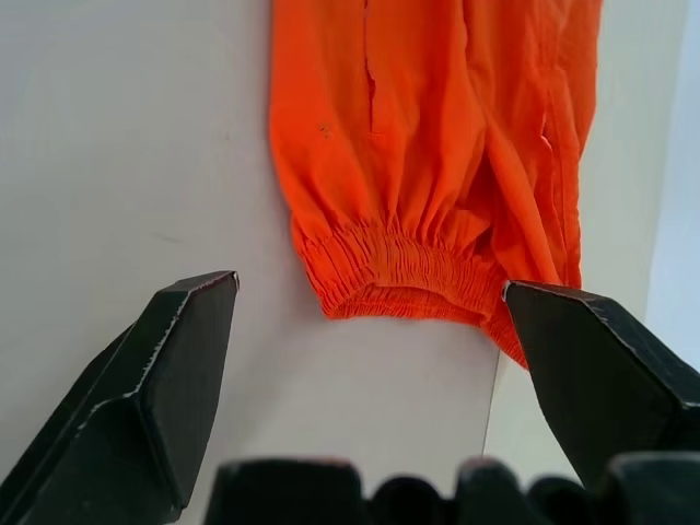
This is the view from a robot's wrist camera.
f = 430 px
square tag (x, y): Not in this picture
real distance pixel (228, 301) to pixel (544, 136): 21.0 cm
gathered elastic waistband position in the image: (398, 273)
